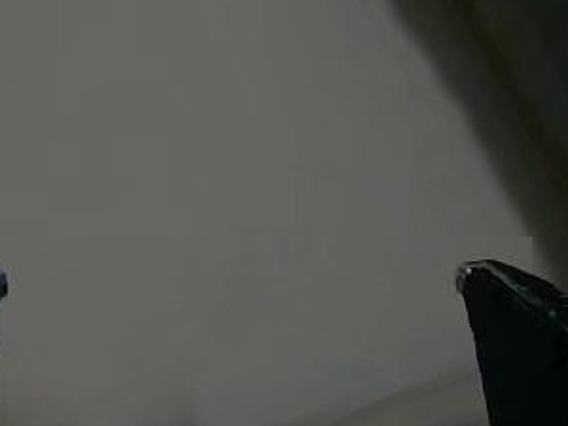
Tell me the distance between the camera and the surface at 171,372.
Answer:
35.5 cm from the camera.
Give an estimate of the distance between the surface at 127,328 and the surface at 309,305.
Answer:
I get 8.7 cm.
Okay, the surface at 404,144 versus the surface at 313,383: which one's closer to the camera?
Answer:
The surface at 313,383, I think.
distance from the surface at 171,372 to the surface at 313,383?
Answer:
It's about 6.5 cm.
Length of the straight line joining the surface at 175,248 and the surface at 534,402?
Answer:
Close to 29.7 cm.
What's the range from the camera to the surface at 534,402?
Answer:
The camera is 9.5 cm from the surface at 534,402.
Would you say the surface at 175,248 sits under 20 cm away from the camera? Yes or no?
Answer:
No
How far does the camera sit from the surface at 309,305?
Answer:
That's 37.0 cm.
